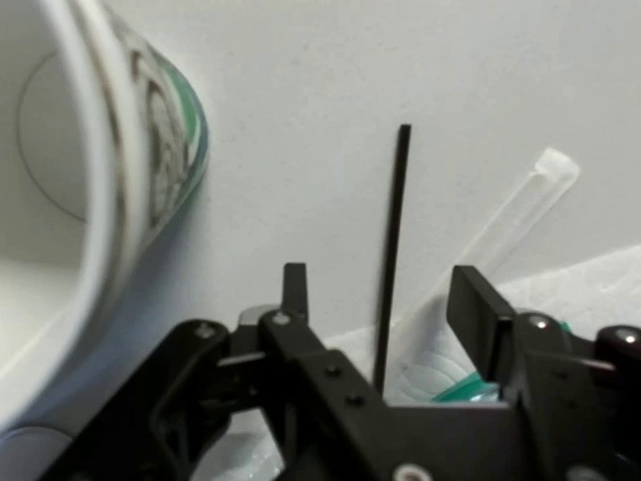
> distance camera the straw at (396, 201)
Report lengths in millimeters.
180 mm
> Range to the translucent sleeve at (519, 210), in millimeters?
182 mm
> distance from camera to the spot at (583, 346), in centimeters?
12.8 cm
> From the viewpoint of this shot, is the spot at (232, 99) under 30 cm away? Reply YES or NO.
YES
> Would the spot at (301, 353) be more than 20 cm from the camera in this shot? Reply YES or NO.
NO
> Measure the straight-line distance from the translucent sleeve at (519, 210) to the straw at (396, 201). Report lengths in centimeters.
4.4 cm
